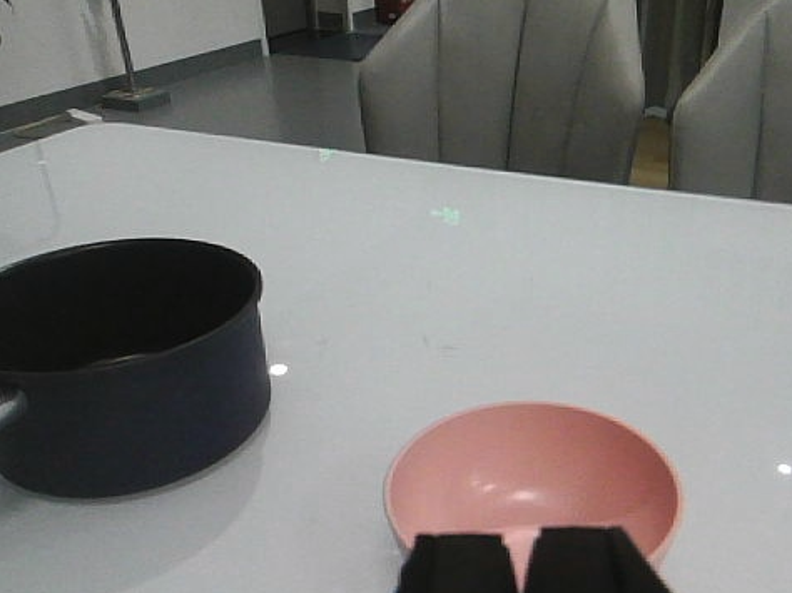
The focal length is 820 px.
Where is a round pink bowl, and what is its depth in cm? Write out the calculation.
Pixel: (515, 470)
Opposite edges: (388, 512), (672, 470)
Size in pixels = √((672 − 388)² + (512 − 470)²) = 287 px
Actual size ≈ 13.4 cm
Distance = focal length × actual size ÷ size in pixels = 820 × 13.4 ÷ 287 = 38.3 cm
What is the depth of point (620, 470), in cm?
41.3
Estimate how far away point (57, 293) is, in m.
0.519
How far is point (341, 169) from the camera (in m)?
0.940
